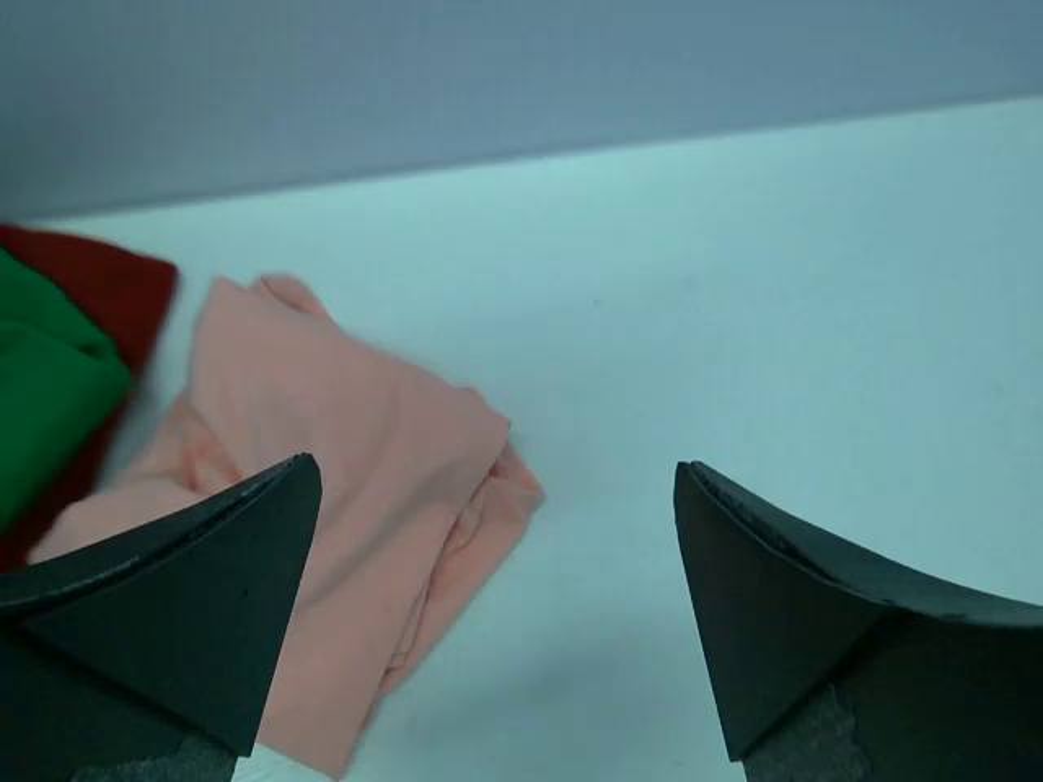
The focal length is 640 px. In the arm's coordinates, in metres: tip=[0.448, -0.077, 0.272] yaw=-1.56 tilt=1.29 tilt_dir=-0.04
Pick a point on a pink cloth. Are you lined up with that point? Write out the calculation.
Pink cloth: pixel (429, 496)
Going straight down, the gripper lands at: (438, 589)
Error right in the picture ≈ -0.009 m
Error up in the picture ≈ 0.050 m
Picture right, in the arm's axes = (cos(yaw), sin(yaw)) = (cos(-1.56), sin(-1.56)) = (0.011, -1.000)
Picture up, in the arm's axes = (-sin(yaw), cos(yaw)) = (1.000, 0.011)
Move = error right × picture right + error up × picture up = -0.009 × (0.011, -1.000) + 0.050 × (1.000, 0.011) = (0.050, 0.010) m
Goal = tip + move = (0.448, -0.077) + (0.050, 0.010) = (0.498, -0.067) m
Length of the move = √(0.050² + 0.010²) = 0.051 m
Lined up (within 0.02 m)? 0.051 ≥ 0.02, so no
